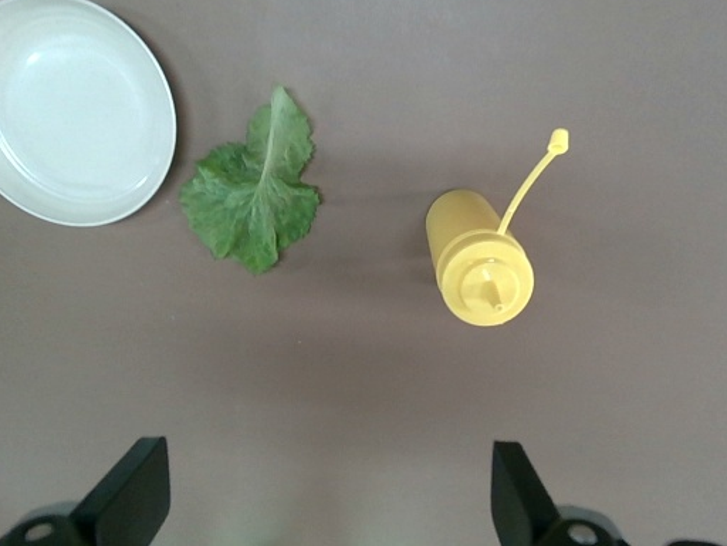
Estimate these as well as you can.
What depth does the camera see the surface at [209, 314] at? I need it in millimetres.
~565 mm
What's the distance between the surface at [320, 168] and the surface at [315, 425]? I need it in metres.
~0.280 m
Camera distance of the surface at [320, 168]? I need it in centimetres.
~50.9 cm
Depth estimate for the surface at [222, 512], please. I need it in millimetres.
~651 mm
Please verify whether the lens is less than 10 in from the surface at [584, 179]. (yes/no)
no
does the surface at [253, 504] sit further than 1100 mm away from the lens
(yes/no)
no
